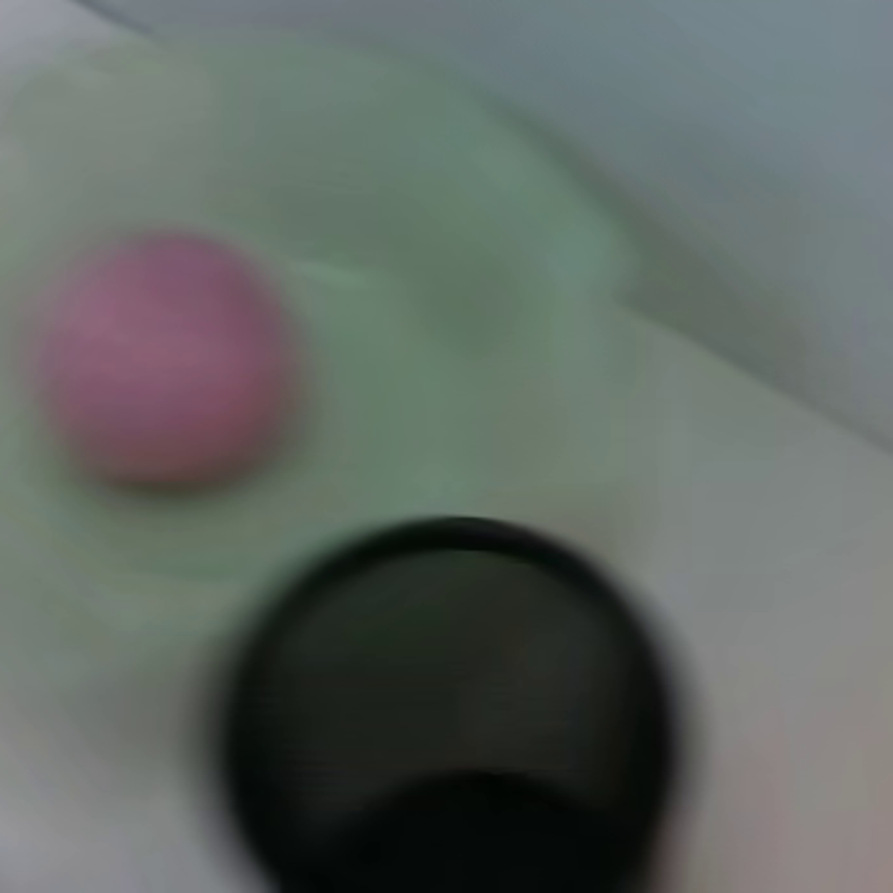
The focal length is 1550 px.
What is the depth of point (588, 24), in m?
0.407
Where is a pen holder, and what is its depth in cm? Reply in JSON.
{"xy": [451, 724], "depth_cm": 31.9}
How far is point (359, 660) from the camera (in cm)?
30.8
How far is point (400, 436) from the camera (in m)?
0.431
